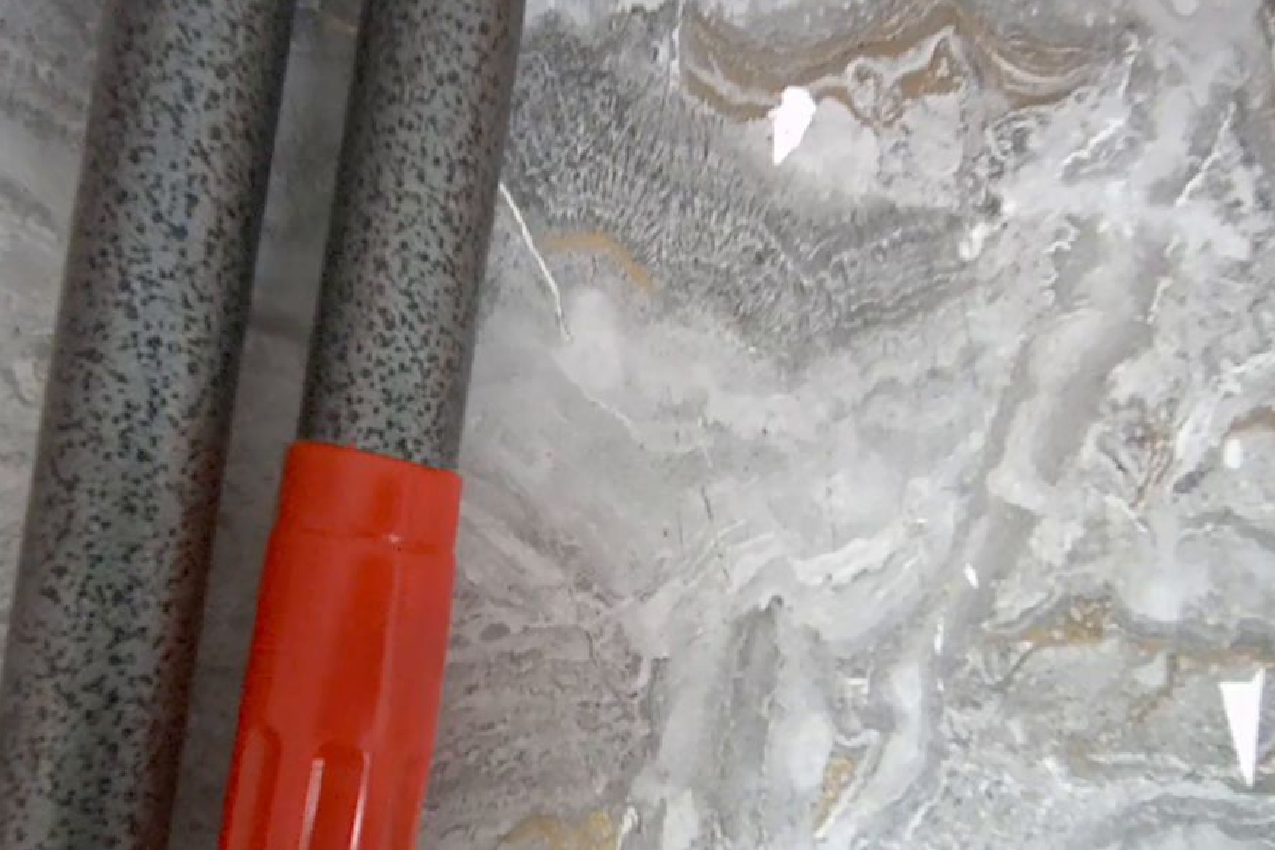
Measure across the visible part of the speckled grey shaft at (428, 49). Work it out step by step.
Actual size ≈ 2.0 cm
Edge pixels: (360, 39), (514, 63)
Size in the image = √((514 - 360)² + (63 - 39)²) = 156 px
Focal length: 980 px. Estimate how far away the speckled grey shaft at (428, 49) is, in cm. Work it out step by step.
Depth = focal length × actual size / size in the image = 980 × 2.0 / 156 = 12.6 cm
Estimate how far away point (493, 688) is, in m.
0.15
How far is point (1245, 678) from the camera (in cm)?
18.0
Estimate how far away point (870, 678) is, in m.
0.17
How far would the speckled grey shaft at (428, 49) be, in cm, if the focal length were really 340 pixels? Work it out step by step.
Depth = focal length × actual size / size in the image = 340 × 2.0 / 156 = 4.4 cm
